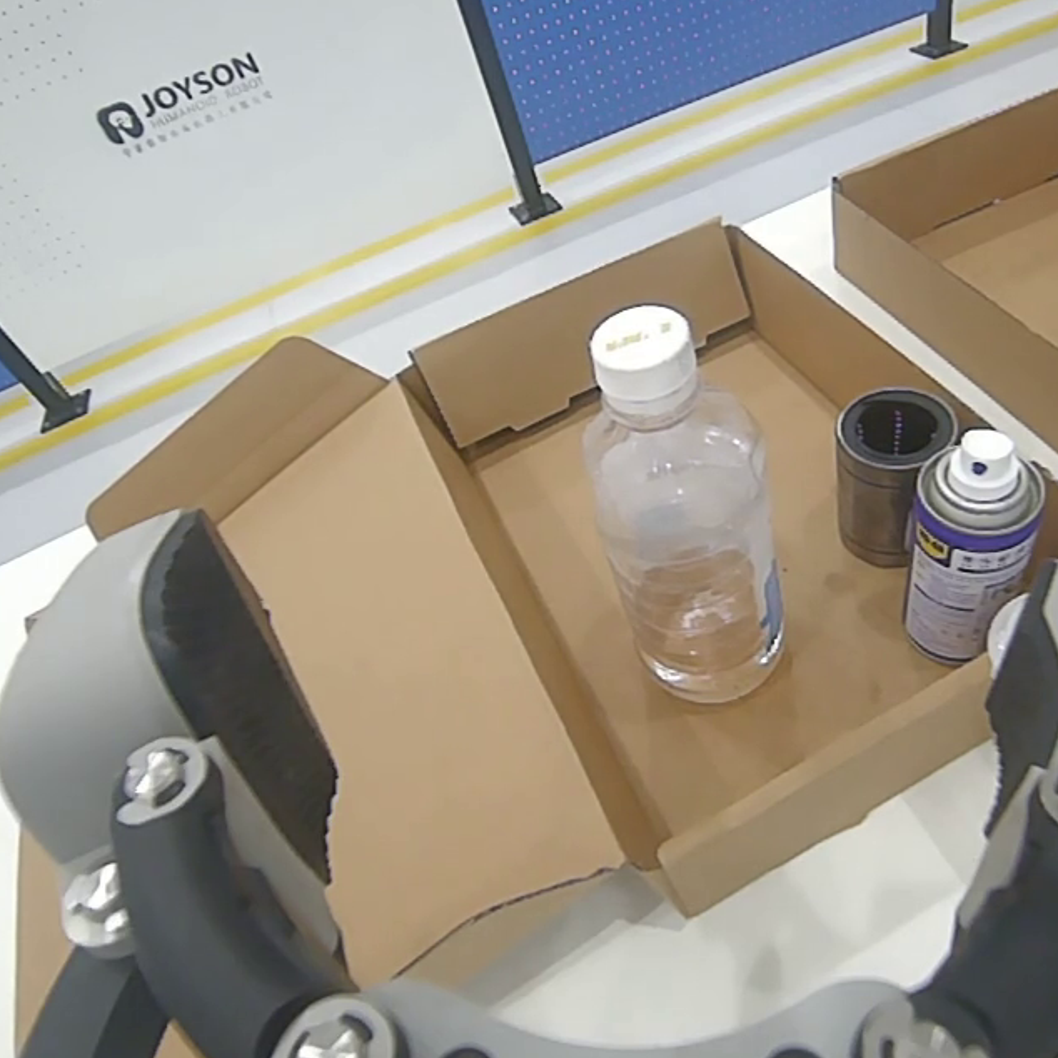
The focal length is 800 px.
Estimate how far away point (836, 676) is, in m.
0.352
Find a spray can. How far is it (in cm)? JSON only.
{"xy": [973, 569], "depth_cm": 29.1}
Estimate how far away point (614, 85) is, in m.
2.335
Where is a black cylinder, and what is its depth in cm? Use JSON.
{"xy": [885, 468], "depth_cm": 33.3}
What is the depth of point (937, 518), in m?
0.285
